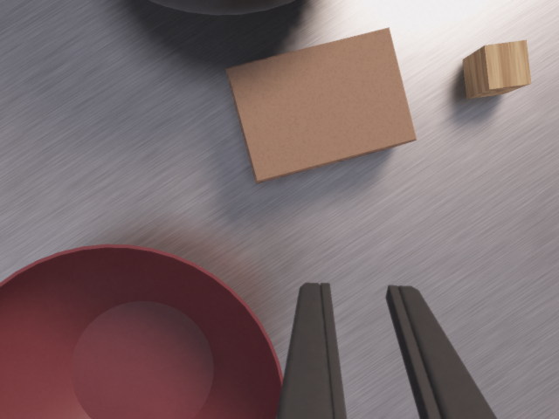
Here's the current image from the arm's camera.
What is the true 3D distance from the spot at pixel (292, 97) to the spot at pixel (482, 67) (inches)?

Roughly 4.0 inches.

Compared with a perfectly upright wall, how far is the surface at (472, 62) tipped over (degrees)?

Roughly 0°.

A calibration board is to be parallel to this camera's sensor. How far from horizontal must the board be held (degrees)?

Roughly 4°.

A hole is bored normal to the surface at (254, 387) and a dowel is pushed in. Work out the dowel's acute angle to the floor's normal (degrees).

Roughly 50°.

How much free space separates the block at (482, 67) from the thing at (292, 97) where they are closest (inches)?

Roughly 1.8 inches.

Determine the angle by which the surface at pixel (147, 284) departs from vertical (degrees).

Roughly 48°.

